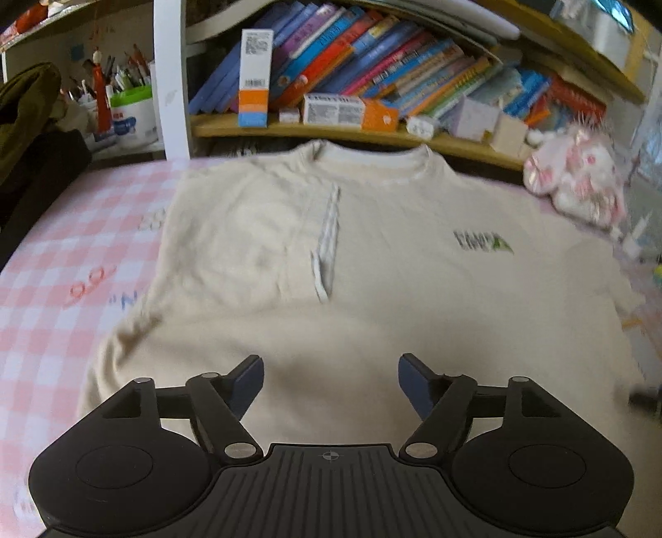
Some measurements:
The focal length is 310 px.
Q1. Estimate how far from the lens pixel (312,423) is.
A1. approx. 17 centimeters

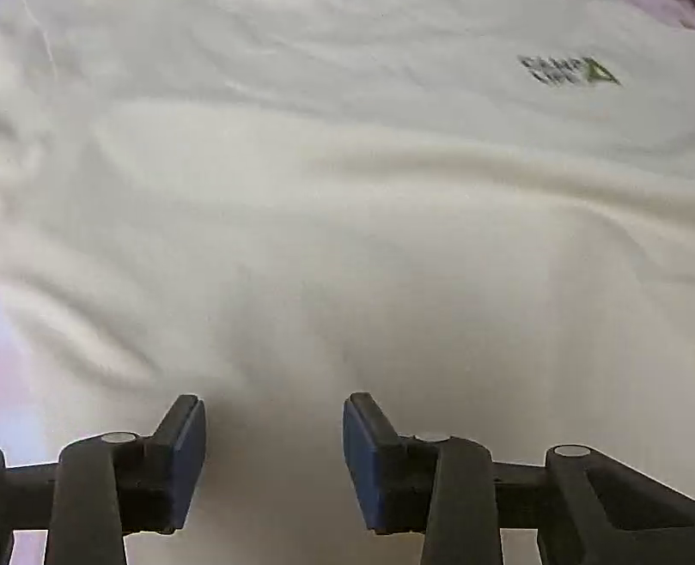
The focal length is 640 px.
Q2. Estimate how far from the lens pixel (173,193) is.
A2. approx. 25 centimeters

